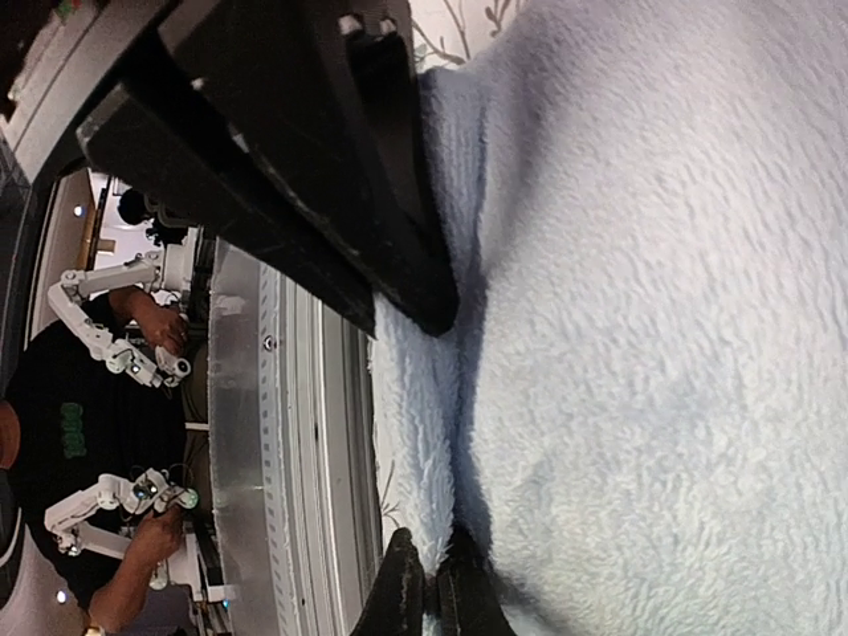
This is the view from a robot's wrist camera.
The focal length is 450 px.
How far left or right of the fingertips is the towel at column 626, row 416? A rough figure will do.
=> Maybe 1 in right.
